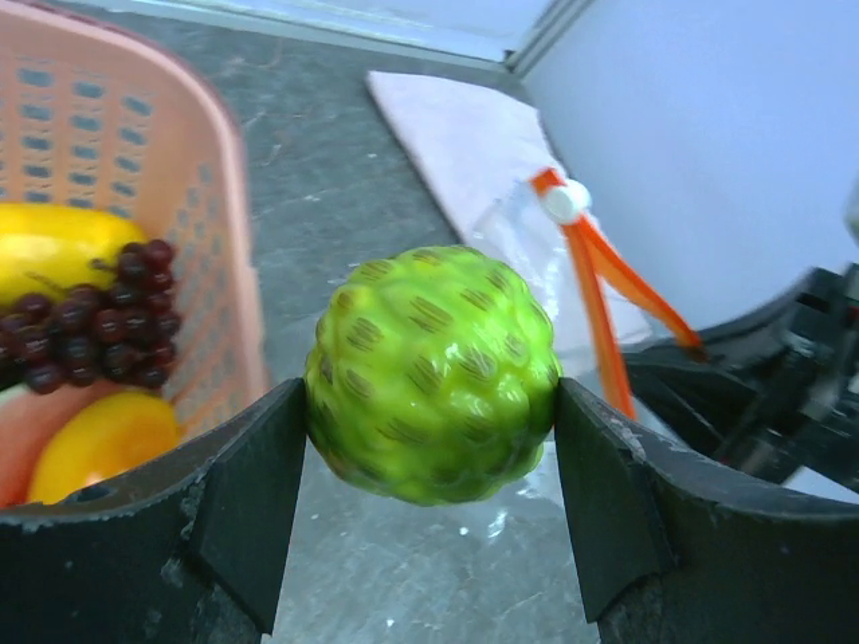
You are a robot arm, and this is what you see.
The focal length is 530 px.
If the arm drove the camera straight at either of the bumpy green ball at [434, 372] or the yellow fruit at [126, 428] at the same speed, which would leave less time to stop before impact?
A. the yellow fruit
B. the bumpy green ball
B.
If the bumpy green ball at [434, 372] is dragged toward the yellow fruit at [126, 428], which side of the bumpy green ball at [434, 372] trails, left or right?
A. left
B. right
B.
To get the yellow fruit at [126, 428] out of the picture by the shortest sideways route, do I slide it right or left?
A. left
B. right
A.
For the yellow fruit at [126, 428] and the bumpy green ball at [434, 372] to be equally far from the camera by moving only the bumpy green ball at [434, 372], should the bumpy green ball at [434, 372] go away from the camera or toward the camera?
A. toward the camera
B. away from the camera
B.
